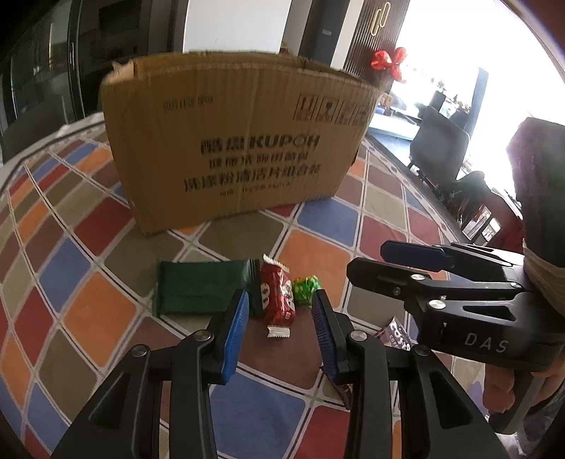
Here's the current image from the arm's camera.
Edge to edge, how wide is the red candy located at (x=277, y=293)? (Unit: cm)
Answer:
2.4 cm
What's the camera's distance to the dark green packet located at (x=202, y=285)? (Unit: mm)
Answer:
163 mm
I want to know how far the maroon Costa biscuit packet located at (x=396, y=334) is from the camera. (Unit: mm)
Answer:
166 mm
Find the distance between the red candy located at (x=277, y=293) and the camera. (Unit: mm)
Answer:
156 mm
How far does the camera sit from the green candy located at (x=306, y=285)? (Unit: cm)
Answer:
16.6 cm
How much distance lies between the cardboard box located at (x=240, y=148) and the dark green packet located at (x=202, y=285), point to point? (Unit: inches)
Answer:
4.4 in
